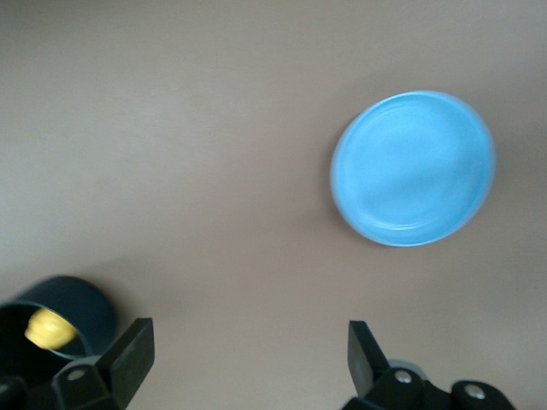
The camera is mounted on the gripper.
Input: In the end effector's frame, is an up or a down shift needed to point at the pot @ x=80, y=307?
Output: down
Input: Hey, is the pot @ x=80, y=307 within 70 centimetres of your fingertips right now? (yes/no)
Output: yes
